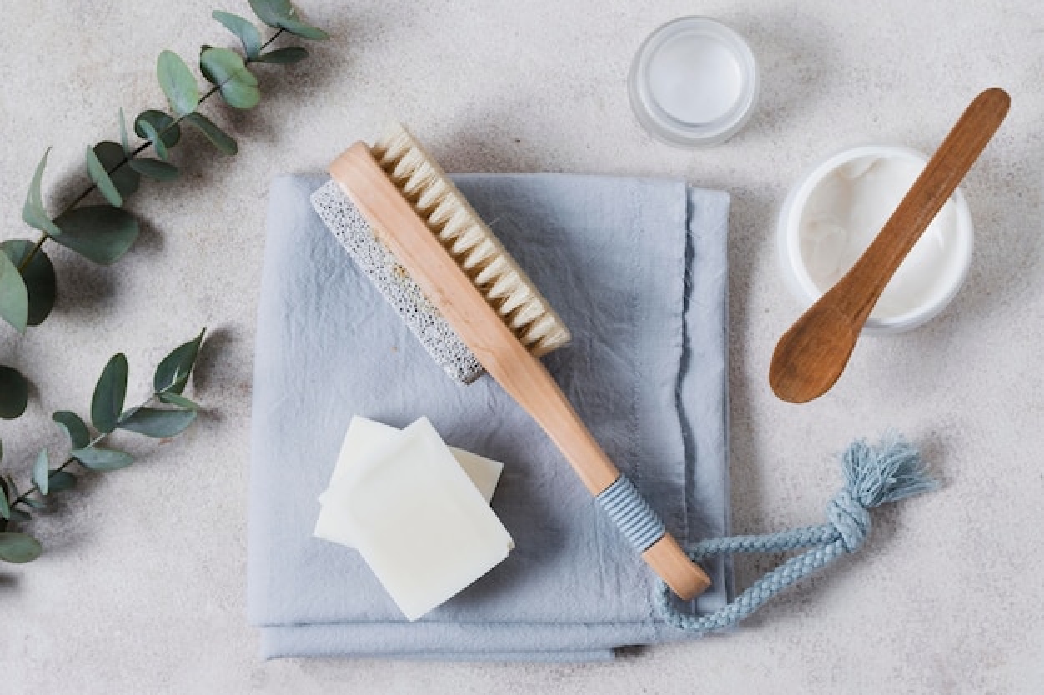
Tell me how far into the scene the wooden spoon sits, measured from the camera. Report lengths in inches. 27.7 inches
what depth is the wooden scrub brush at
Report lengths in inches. 27.1 inches
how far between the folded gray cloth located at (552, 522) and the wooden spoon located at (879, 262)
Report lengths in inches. 7.2 inches
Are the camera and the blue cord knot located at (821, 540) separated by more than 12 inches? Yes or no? yes
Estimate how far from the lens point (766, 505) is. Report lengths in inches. 29.8 inches
